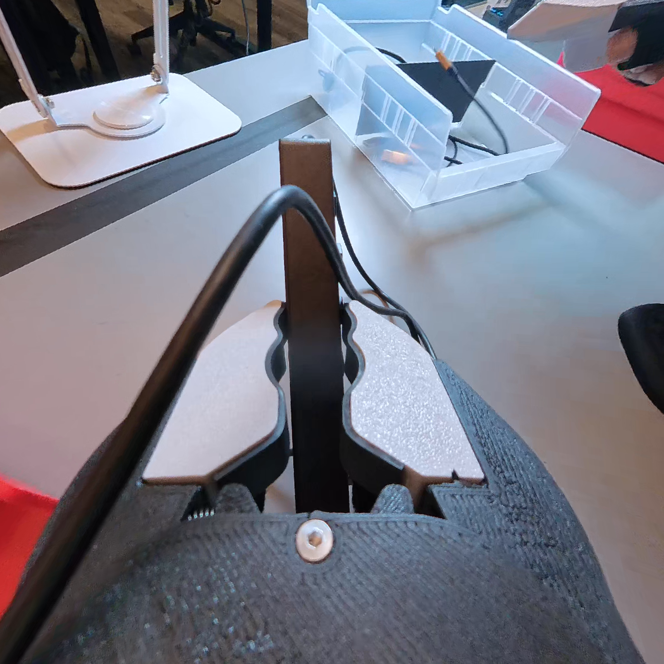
**Question:** Which is at less depth: point 174,482 or point 663,471?
**Answer:** Point 174,482

**Question:** For this image, determine the depth of point 257,643.
**Answer:** 4.0 cm

**Question:** If I'm looking through this camera, how far away is point 215,398?
**Answer:** 7.9 cm

**Question:** Which is at less depth: point 614,253 or point 104,224?
**Answer:** Point 104,224

**Question:** Looking at this photo, what's the depth of point 584,28?
**Answer:** 19.5 cm

**Question:** Based on this photo, what's the distance between point 614,253 and point 104,224?
**Answer:** 54.1 cm

**Question:** distance from point 257,643 to point 215,398?
**Answer:** 4.9 cm

